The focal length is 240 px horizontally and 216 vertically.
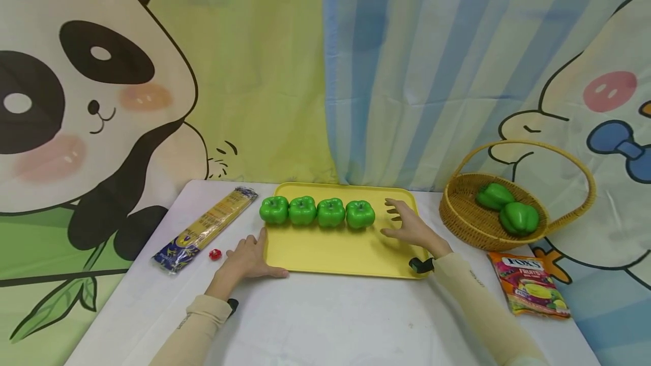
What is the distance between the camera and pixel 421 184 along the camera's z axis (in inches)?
29.18

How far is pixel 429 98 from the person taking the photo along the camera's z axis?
1.735ft

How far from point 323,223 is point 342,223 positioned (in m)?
0.069

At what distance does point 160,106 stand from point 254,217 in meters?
0.376

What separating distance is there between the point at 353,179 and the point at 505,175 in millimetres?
459

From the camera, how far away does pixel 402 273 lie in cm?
56.5

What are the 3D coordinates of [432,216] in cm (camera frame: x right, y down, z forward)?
(30.3, 10.6, 68.9)

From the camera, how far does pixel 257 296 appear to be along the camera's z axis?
0.524m

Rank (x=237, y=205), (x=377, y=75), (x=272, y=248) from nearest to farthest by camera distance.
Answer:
(x=377, y=75) → (x=272, y=248) → (x=237, y=205)

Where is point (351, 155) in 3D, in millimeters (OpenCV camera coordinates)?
(64, -84, 639)

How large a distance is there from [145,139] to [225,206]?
0.259 meters

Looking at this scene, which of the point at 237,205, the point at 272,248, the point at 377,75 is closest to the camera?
the point at 377,75

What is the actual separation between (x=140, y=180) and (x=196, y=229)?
0.184m

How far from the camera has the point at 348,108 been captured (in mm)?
544

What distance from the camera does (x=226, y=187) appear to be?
2.619 ft

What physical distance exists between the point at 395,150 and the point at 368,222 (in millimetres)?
232

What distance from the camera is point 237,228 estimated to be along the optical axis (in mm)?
639

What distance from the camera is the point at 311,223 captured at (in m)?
0.655

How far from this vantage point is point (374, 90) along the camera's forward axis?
20.98 inches

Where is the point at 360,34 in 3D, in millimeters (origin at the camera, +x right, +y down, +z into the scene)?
(60, -311, 447)

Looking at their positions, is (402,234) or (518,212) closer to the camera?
(402,234)
